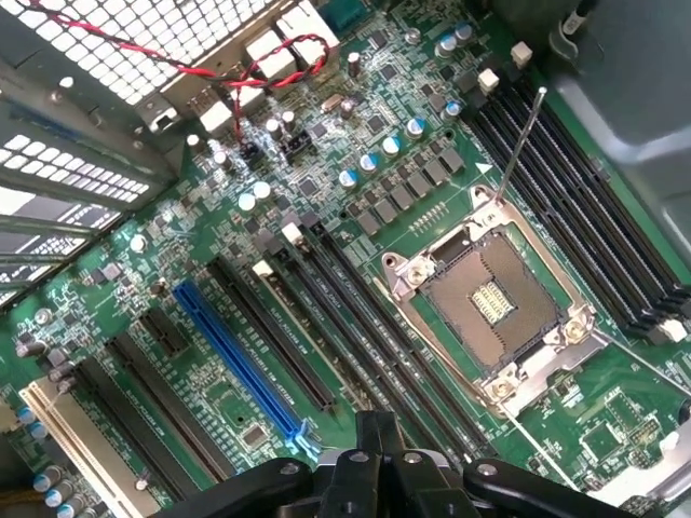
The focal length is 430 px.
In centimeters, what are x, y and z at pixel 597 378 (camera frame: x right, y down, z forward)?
(13.0, 5.9, 21.6)

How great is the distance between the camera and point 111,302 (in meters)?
0.21

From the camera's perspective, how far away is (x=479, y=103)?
0.636ft

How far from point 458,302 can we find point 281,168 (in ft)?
0.36

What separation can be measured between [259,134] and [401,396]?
0.486 feet

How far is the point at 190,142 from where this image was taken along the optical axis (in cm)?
19.8

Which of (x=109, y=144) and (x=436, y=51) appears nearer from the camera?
(x=109, y=144)

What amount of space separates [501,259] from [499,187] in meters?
0.04

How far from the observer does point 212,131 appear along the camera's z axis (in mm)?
196

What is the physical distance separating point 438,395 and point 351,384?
0.04 m

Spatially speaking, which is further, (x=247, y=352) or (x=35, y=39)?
(x=247, y=352)

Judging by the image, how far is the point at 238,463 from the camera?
21.2 cm

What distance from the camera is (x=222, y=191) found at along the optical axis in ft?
0.69

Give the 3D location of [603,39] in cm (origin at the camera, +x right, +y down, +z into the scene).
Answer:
(10.9, -9.5, 17.7)

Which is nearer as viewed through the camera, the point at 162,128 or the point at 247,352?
the point at 162,128

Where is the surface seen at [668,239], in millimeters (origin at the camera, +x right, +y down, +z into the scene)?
(165, -13, 214)

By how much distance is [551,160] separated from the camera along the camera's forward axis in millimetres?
209

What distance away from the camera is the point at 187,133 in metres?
0.21

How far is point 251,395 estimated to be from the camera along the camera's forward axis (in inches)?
8.35

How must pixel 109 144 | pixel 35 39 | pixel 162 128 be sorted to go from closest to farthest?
pixel 35 39, pixel 109 144, pixel 162 128

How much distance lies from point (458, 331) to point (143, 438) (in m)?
0.16

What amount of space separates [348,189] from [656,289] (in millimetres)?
164

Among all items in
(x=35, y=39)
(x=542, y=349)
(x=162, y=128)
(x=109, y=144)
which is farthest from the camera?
(x=542, y=349)
